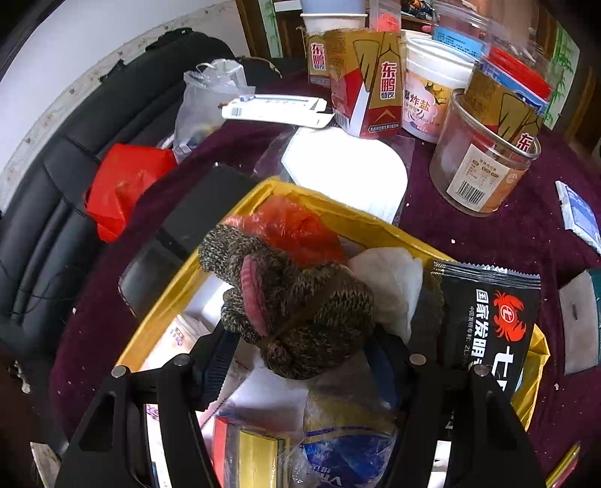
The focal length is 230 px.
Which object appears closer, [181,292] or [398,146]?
[181,292]

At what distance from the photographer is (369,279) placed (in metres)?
0.101

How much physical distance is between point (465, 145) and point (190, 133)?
79.4 centimetres

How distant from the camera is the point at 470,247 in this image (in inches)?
5.74

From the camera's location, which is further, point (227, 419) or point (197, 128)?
point (197, 128)

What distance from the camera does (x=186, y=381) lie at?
2.55 inches

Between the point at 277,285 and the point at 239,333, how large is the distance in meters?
0.031

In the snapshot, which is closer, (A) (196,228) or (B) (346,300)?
(B) (346,300)

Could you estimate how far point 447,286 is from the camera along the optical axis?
9.4cm

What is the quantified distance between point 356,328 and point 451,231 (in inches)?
5.00

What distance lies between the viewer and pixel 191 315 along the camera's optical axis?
0.132 metres

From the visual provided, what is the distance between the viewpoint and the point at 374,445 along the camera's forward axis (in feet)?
0.246

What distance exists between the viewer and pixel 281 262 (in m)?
0.094

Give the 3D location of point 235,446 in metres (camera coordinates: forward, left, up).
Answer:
(0.090, 0.035, -0.106)

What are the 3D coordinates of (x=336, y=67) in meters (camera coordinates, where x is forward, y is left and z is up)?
(0.154, -0.032, 0.164)

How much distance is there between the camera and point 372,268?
10.4 cm

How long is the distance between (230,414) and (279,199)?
132 millimetres
